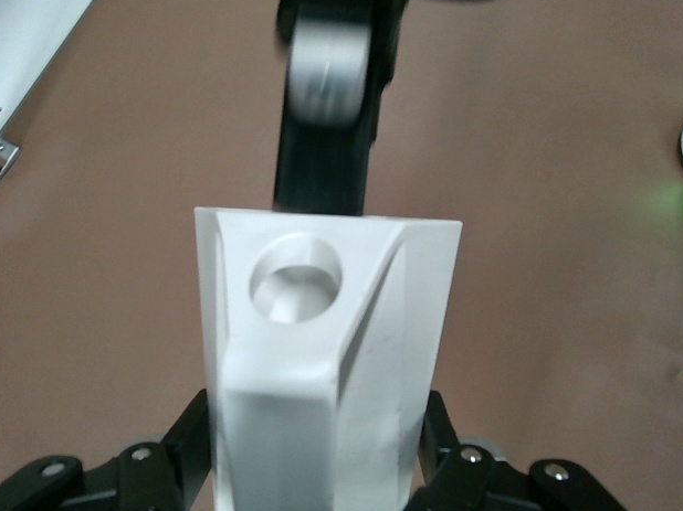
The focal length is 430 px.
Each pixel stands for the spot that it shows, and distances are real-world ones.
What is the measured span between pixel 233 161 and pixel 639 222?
635 millimetres

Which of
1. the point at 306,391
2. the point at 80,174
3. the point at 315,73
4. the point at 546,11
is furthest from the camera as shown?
the point at 546,11

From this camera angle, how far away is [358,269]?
0.357 feet

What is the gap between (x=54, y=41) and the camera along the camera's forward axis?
63.4cm

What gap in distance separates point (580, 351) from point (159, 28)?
0.80 metres

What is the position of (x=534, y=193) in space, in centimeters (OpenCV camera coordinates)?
(29.9, -9.6, 66.0)

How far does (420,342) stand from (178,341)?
52.2 cm

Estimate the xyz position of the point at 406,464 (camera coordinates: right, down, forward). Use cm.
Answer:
(2.1, 6.7, 13.5)

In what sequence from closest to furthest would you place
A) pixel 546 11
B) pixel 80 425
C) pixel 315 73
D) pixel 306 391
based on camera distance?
pixel 306 391
pixel 315 73
pixel 80 425
pixel 546 11

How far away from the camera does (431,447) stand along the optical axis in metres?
0.13

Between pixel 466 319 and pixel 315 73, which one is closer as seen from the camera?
pixel 315 73

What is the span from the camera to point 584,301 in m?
0.64

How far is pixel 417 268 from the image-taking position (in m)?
0.12

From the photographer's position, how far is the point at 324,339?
0.331ft

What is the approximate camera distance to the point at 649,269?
0.66m

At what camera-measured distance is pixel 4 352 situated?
1.825 ft

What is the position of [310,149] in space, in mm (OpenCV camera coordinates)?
(-12, -40, 161)

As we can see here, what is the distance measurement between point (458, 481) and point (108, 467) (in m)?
0.09

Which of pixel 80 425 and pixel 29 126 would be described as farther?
pixel 29 126

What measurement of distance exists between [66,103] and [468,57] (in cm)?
61.6

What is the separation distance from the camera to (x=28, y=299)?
0.57 metres

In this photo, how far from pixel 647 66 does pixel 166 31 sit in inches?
31.06

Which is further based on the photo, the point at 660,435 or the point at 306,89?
the point at 660,435
